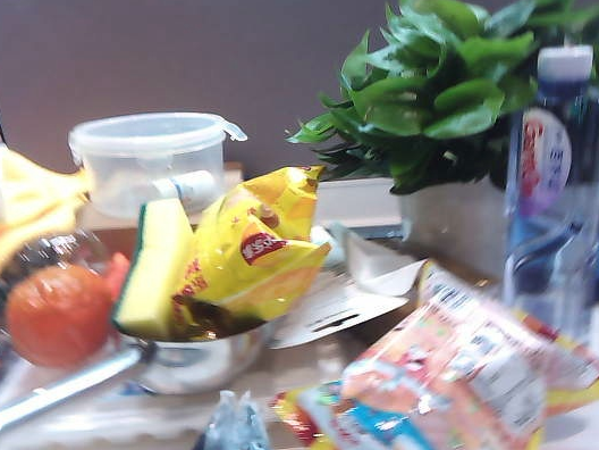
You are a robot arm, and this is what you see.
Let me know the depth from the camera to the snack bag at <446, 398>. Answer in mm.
277 mm
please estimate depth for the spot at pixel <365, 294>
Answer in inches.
15.8 in
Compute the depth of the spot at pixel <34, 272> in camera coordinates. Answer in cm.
44.7 cm
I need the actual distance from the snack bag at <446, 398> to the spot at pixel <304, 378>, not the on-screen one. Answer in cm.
11.4 cm
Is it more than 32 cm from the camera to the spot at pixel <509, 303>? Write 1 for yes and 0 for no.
1
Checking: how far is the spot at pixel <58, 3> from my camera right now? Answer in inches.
26.6 in
